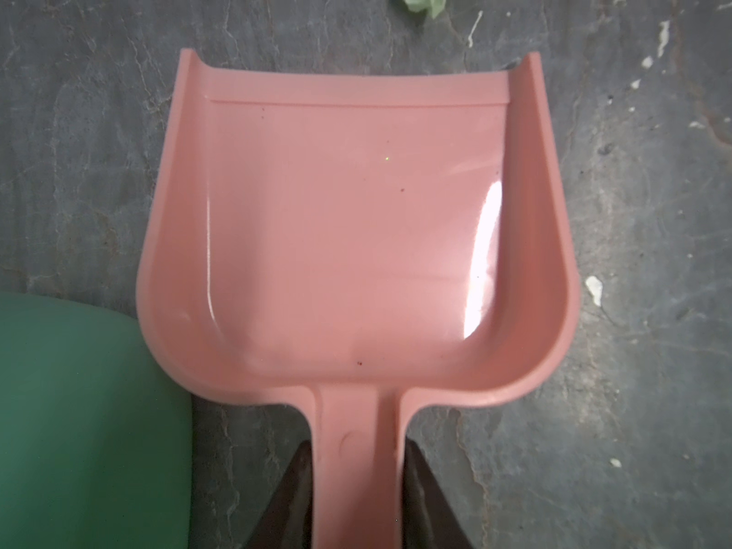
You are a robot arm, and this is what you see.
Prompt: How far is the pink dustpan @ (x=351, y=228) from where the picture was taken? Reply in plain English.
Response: 13.0 cm from the camera.

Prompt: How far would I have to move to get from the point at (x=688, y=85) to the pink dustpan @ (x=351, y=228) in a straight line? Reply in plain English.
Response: About 14.4 cm.

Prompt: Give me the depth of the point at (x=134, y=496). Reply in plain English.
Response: 10.7 cm from the camera.

